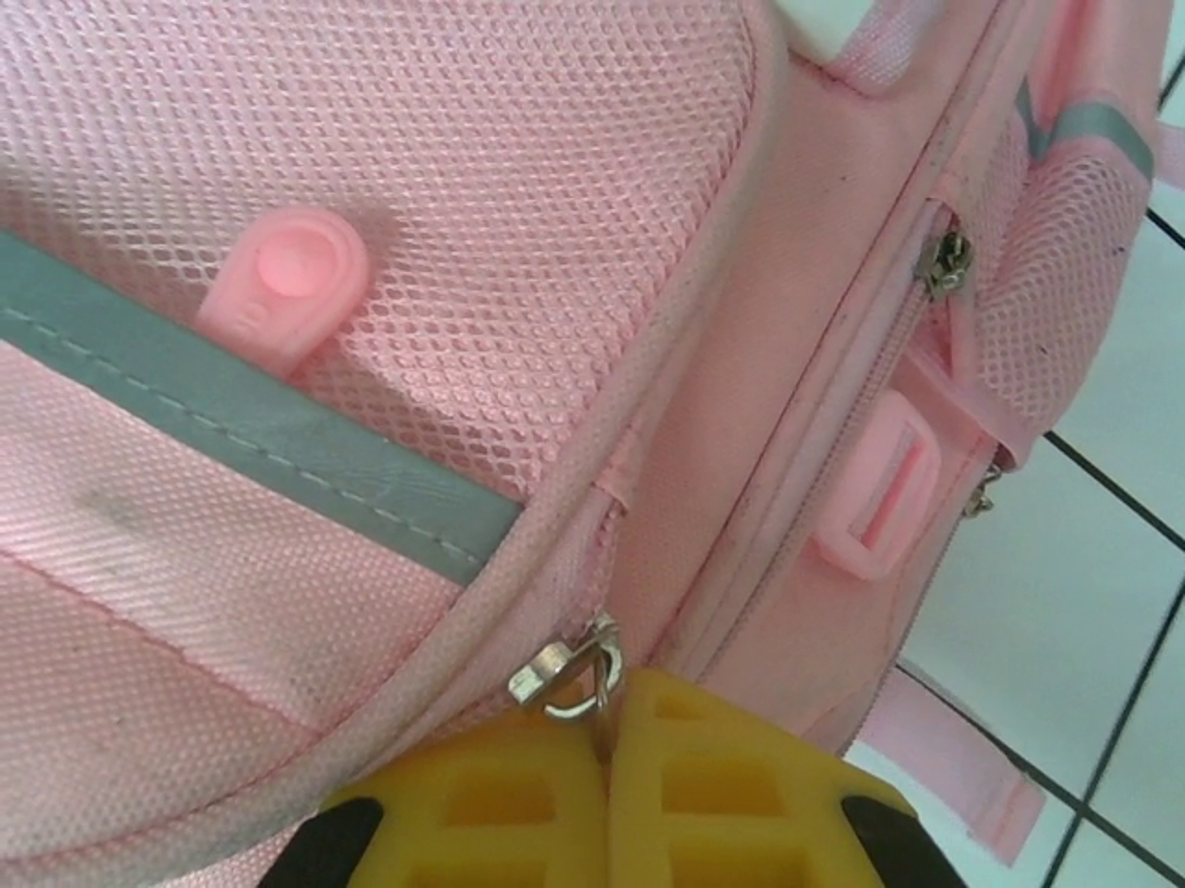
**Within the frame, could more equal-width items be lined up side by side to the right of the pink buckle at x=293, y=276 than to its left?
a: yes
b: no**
a

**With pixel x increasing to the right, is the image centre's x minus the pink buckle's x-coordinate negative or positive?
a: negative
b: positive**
b

